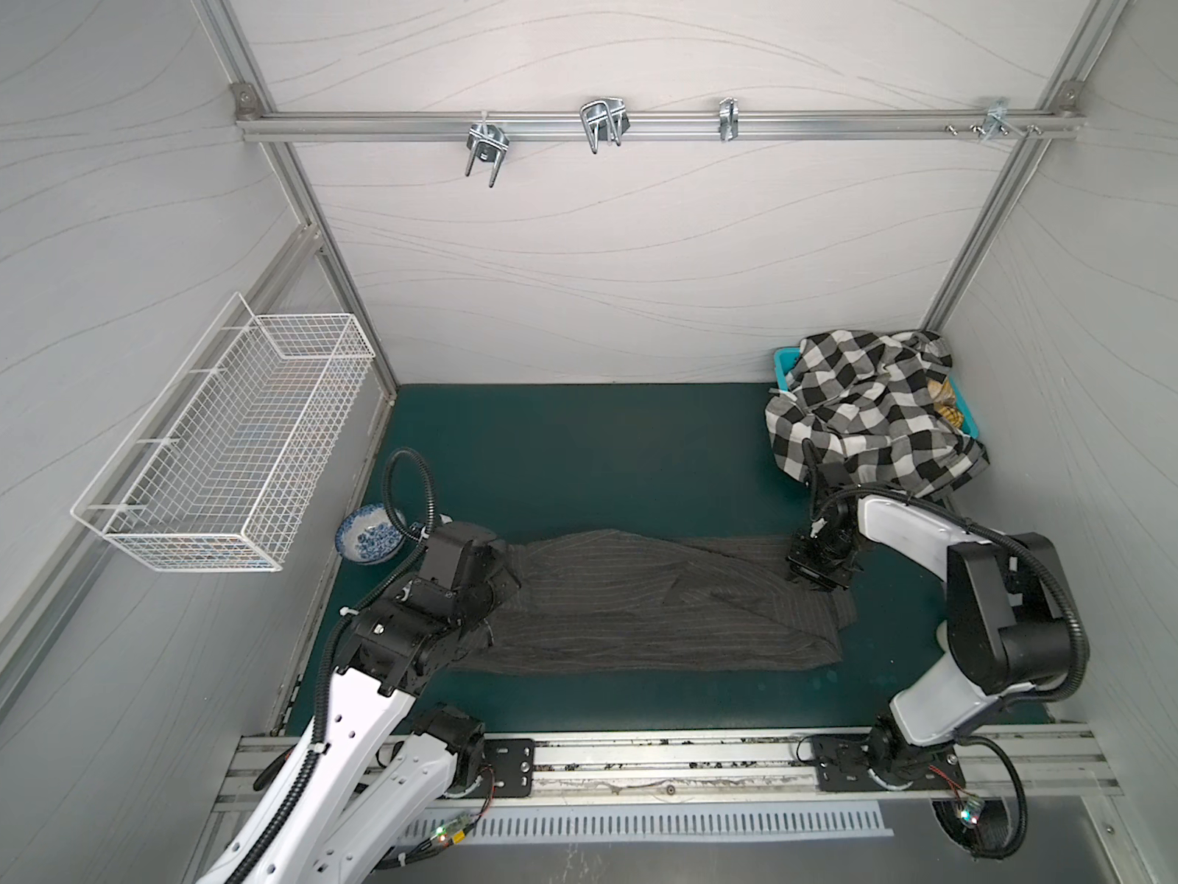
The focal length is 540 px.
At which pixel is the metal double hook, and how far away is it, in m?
(605, 121), 0.791 m
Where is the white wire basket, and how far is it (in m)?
(215, 478), 0.687 m
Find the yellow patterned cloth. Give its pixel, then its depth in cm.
(939, 391), 108.1 cm
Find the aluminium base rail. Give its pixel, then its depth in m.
(679, 768), 0.763 m
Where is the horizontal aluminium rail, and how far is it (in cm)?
(252, 124), 79.2 cm
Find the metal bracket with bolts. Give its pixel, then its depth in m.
(994, 119), 0.791 m
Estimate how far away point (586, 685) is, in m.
0.832
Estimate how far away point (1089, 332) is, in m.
0.787
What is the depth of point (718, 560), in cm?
92.8
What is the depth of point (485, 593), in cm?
63.1
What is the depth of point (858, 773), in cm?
74.3
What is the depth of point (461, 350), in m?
1.213
